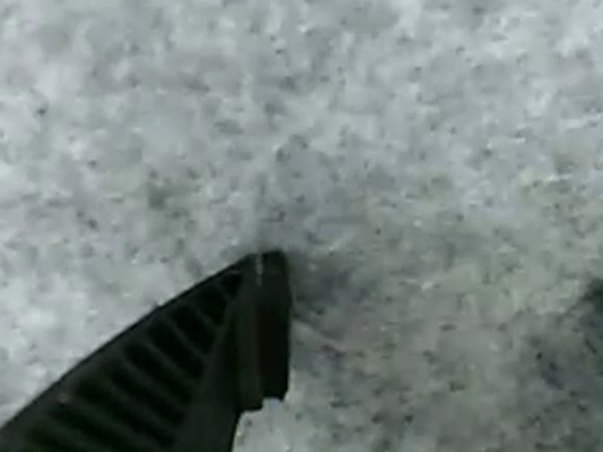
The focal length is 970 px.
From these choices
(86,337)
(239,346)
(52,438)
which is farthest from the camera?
(86,337)

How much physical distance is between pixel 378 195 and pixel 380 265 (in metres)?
0.01

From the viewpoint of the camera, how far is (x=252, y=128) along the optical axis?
0.448ft

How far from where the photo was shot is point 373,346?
0.505 ft

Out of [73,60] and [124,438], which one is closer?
[124,438]

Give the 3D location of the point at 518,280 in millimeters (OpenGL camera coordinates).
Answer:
(33, -8, -148)

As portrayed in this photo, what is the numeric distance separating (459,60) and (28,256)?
6.9cm

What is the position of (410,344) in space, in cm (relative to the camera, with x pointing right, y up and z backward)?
(1.7, -1.8, -15.4)

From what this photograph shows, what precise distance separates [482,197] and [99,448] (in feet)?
0.23

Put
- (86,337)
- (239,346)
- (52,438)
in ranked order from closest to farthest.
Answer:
(52,438)
(239,346)
(86,337)

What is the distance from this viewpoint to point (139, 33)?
0.425 ft

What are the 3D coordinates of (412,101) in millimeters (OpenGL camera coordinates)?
(16, 17, -135)

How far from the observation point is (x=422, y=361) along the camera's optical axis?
0.15 metres

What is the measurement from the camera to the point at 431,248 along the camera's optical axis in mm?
146

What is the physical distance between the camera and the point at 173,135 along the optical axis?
0.449ft

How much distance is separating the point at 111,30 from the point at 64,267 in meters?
0.04

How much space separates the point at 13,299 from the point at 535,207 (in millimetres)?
79

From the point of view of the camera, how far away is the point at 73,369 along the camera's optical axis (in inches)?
4.14

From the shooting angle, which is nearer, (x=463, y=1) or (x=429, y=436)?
(x=463, y=1)

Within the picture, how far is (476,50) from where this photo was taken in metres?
0.13

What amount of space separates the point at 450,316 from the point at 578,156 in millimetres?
32

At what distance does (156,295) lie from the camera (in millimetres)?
149
